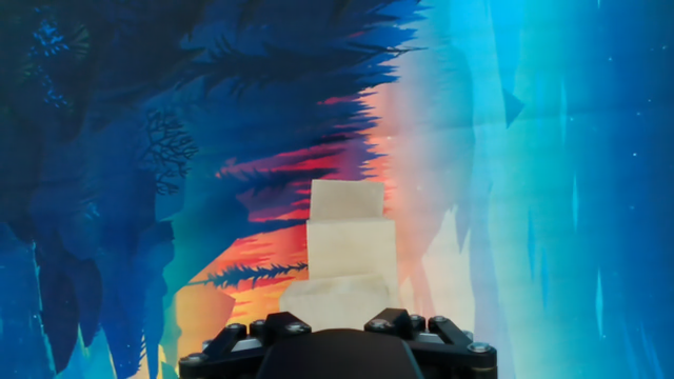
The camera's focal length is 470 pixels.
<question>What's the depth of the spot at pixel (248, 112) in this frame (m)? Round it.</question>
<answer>Close to 0.44 meters.</answer>
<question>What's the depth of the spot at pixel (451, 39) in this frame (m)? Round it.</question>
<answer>Close to 0.45 meters.</answer>
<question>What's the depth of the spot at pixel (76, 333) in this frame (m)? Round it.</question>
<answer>Close to 0.42 meters.</answer>
